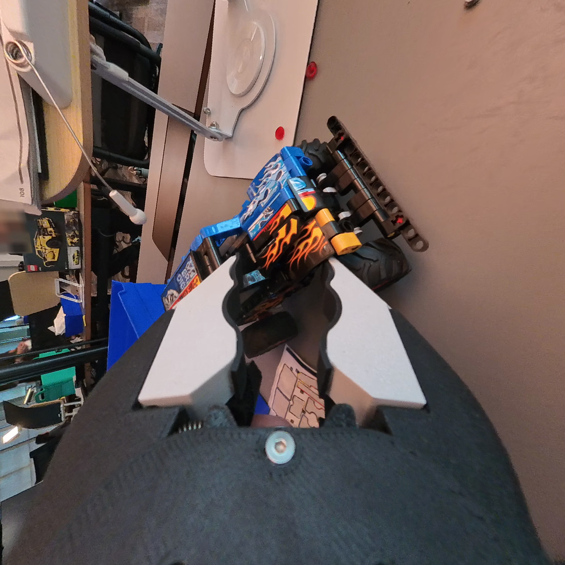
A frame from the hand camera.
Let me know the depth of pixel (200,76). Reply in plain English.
Relative to the camera, pixel (200,76) sits at a depth of 33.0 cm.
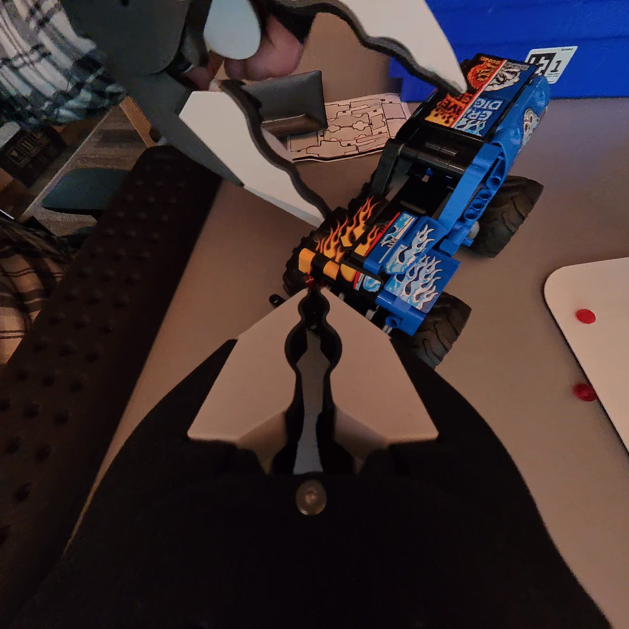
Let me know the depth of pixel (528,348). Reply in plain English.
Relative to the camera, pixel (528,348) sits at a depth of 18.6 cm.
